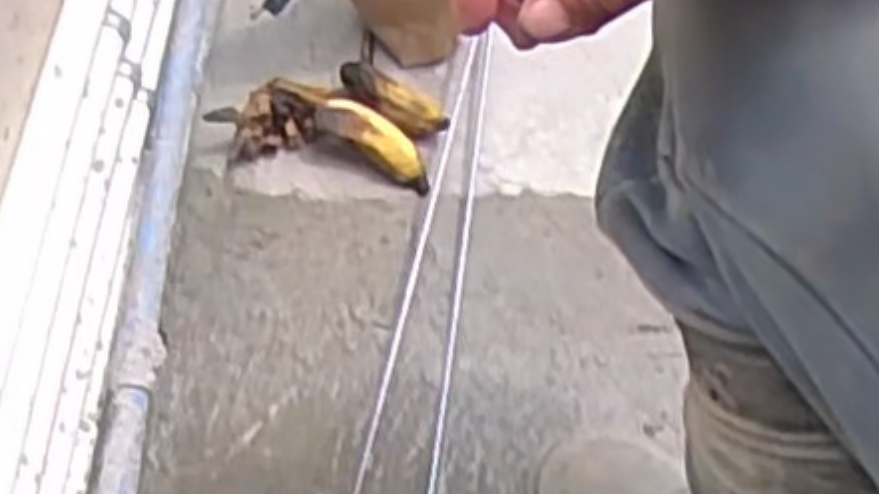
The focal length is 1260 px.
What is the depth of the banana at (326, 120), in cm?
97.8
